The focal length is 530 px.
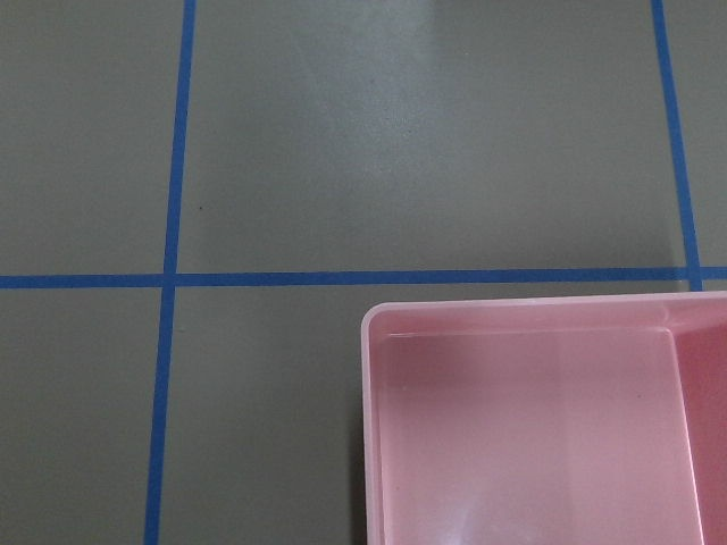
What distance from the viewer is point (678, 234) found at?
411 millimetres

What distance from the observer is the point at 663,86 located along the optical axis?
1.432 feet

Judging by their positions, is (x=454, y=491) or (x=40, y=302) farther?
(x=40, y=302)

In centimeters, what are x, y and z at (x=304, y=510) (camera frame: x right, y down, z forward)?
(-4.2, 16.9, 37.0)

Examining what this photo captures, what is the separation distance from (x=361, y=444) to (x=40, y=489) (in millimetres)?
231

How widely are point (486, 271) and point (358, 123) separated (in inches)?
6.25

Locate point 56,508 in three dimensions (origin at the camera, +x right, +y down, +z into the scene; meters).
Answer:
(-0.218, 0.168, 0.370)

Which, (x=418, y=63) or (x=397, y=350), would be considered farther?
(x=418, y=63)

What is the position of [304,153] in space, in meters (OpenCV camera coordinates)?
(-0.048, -0.094, 0.423)

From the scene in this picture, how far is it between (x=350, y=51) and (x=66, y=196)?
25.8cm

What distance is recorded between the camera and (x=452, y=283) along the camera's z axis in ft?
1.321

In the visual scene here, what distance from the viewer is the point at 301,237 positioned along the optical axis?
0.410 metres

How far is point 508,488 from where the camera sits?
371 millimetres

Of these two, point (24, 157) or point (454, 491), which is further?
point (24, 157)

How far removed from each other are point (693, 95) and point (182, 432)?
0.486m

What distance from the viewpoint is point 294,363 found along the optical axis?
1.280 feet

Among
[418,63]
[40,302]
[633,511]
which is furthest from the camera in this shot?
[418,63]

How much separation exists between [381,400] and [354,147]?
0.200 meters

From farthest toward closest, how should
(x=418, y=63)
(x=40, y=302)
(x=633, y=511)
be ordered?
(x=418, y=63) → (x=40, y=302) → (x=633, y=511)

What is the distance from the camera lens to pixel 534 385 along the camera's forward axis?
38.6 cm

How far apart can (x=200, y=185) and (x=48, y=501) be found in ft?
0.834

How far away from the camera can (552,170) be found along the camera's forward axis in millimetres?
421

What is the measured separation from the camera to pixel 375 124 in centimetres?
42.9
